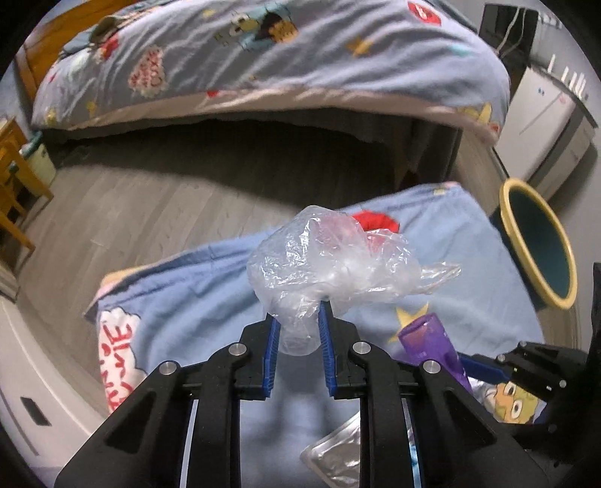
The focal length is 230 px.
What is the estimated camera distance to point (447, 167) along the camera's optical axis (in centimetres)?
44.5

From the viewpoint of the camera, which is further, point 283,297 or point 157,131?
point 157,131

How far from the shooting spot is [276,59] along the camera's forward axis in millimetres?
334

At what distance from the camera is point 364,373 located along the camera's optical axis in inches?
2.70

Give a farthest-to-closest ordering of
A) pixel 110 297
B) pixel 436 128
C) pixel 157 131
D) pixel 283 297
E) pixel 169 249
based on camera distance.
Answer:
pixel 157 131 → pixel 169 249 → pixel 436 128 → pixel 110 297 → pixel 283 297

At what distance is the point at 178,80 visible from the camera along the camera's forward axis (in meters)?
0.386

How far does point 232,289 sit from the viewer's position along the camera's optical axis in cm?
18.8

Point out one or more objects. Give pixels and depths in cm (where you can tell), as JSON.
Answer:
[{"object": "matching blue patterned quilt", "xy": [263, 64], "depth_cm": 34.5}, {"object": "light-blue cartoon-print blanket", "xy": [210, 300], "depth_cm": 18.2}, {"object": "grey wood-plank floor", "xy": [124, 221], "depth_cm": 50.6}, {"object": "white cabinet", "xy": [541, 124]}]

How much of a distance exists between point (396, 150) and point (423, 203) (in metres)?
0.275

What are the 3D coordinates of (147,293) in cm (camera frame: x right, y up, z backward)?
(-14.3, -4.2, -17.9)

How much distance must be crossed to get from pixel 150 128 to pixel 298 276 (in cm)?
100.1

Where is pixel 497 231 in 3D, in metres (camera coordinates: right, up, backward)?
(0.287, 0.024, -0.248)

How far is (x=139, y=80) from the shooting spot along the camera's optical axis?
38.4cm

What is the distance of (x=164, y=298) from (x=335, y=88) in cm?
39.6

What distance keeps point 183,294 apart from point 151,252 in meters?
0.386

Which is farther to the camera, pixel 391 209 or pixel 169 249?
pixel 169 249

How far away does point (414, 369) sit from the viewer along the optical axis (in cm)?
6.8

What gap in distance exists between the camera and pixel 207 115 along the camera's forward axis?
47.5cm
